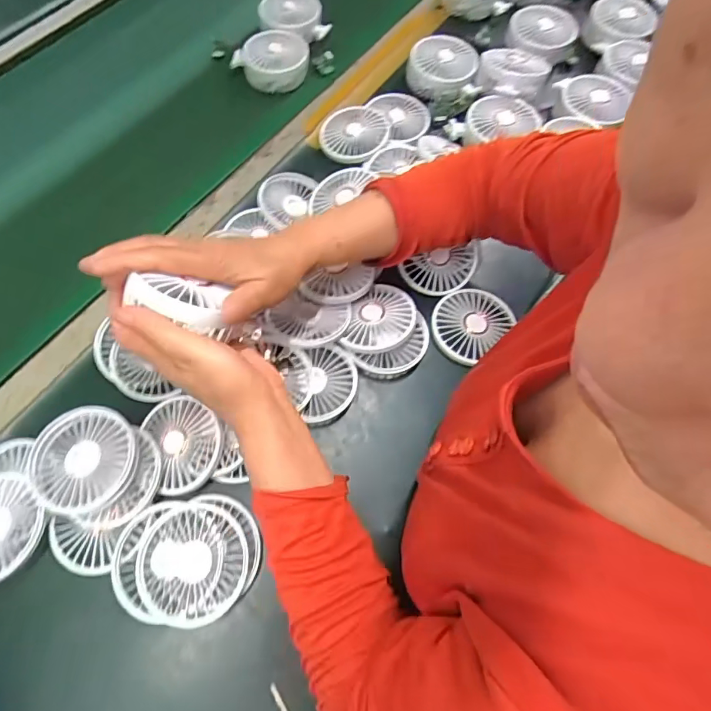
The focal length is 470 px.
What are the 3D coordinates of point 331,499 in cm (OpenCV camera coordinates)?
(-1.9, 9.9, 33.0)

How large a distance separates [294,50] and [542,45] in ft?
1.112

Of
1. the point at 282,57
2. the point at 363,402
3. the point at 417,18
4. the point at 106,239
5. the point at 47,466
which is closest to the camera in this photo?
the point at 47,466

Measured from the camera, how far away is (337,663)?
0.986 ft

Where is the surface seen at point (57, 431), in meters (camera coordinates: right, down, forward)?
(-0.264, 0.067, 0.392)

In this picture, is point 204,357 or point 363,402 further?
point 363,402

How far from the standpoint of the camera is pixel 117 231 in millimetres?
547

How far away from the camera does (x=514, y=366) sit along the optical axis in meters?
0.325

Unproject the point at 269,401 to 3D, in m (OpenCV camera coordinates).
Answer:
(-0.060, 0.031, 0.317)

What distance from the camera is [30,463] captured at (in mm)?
378

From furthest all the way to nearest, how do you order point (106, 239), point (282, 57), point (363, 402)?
point (282, 57) > point (106, 239) > point (363, 402)

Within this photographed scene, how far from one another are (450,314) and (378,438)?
157mm

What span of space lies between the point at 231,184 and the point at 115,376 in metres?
0.269

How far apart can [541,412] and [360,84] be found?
0.573 meters

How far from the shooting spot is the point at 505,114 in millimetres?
594

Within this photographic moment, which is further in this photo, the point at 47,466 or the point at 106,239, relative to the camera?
the point at 106,239

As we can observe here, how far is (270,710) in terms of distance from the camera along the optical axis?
390 mm

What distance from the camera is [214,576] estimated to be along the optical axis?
38.3cm

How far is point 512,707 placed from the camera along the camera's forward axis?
180mm

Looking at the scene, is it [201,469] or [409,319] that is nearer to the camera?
[201,469]

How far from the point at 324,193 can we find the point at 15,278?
1.293ft

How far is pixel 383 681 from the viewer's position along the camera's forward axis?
0.271 meters

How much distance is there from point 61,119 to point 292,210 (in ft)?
1.206
